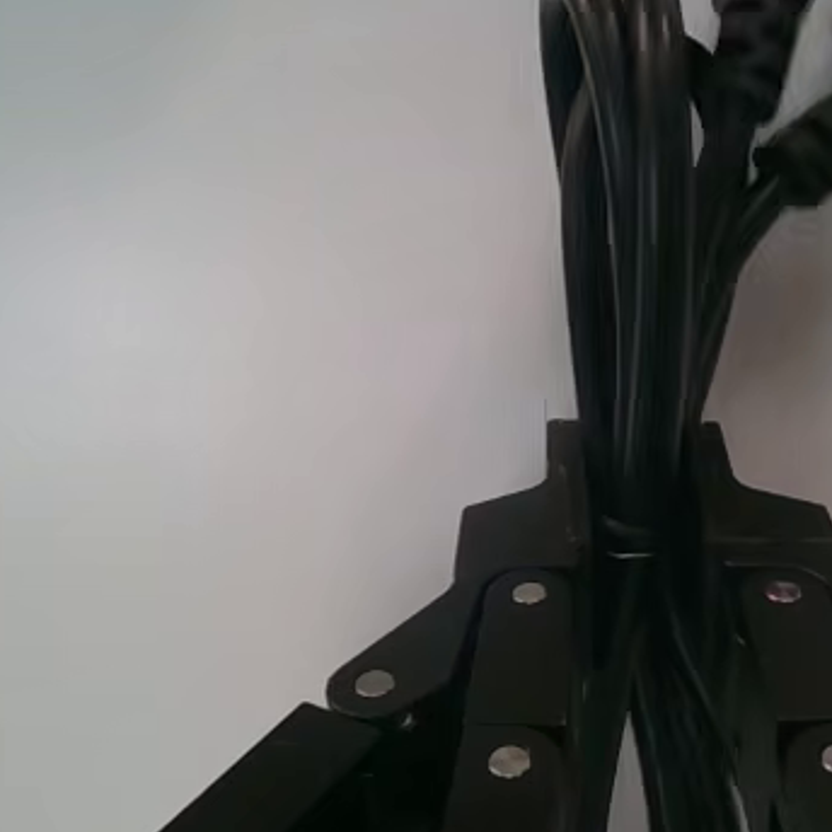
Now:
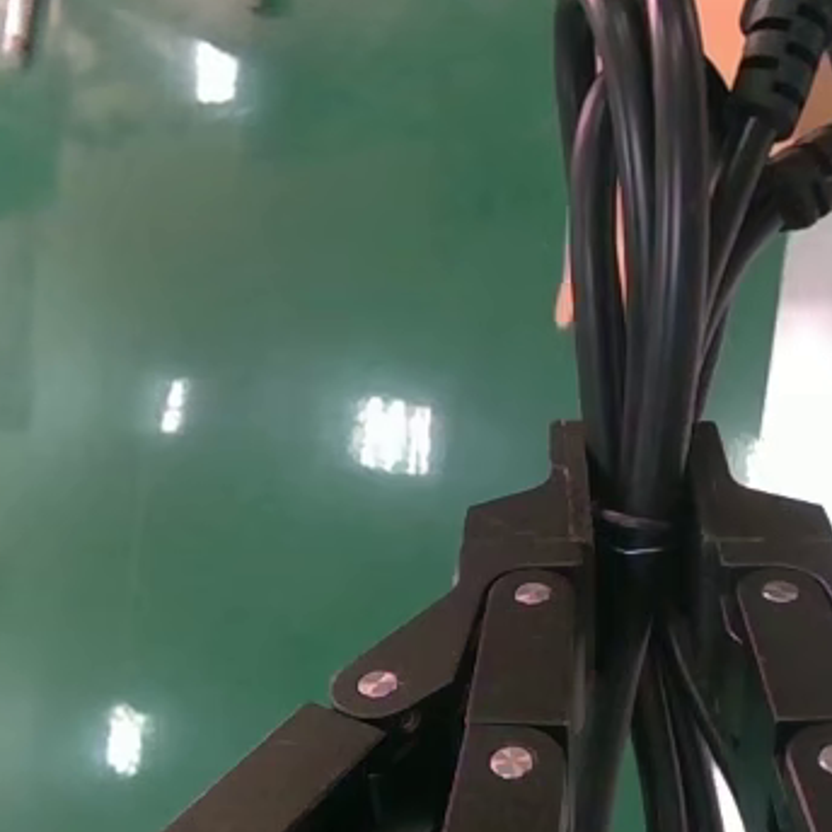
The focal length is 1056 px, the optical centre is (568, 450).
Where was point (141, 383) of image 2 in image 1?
out of view
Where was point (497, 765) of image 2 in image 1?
on the gripper
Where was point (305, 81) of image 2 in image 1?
out of view
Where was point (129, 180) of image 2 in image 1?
out of view
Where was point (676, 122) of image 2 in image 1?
moved
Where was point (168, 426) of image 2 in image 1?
out of view
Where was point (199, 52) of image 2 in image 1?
out of view
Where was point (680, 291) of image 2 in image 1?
moved
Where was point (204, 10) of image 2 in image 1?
out of view
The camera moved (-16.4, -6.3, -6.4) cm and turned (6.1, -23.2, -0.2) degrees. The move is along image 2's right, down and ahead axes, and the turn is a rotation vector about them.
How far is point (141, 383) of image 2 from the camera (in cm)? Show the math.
Match in image 1: out of view, so can't triangulate
Depth by eye ≈ 188.9 cm
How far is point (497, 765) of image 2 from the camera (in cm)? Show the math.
Match in image 1: it moves with the camera, so can't triangulate
Depth by eye ≈ 9.6 cm
